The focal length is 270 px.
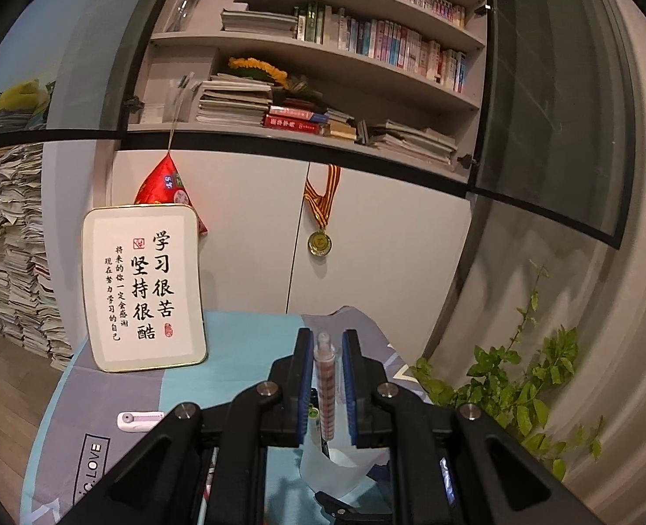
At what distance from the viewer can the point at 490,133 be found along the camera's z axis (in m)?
0.655

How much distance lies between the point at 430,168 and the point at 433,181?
4.0cm

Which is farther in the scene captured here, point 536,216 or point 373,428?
point 536,216

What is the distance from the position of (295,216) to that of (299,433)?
611 millimetres

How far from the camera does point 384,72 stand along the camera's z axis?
612 mm

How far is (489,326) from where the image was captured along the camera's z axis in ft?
2.437

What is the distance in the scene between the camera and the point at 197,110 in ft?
1.826

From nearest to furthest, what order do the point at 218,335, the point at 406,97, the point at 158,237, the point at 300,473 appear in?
the point at 300,473
the point at 158,237
the point at 218,335
the point at 406,97

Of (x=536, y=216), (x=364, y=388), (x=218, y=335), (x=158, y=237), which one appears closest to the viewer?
(x=364, y=388)

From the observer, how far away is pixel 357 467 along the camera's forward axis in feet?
0.573

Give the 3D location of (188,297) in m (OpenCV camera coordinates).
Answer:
(-0.196, 0.049, 0.355)

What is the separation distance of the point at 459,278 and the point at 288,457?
0.806 meters

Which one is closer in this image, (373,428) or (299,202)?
(373,428)

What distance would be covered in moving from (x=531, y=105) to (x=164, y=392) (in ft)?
3.645

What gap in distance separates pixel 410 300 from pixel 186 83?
903 mm

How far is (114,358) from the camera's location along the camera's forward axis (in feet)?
0.927

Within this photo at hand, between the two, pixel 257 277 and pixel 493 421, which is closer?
pixel 493 421

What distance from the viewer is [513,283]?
2.168ft

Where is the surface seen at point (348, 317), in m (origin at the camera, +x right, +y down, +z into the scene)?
(0.056, 0.120, 0.574)

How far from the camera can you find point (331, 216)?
0.668 m

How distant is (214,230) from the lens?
0.616 metres

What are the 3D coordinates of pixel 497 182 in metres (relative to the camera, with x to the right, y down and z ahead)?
(0.563, -0.265, 0.707)

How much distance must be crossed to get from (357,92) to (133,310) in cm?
91.1
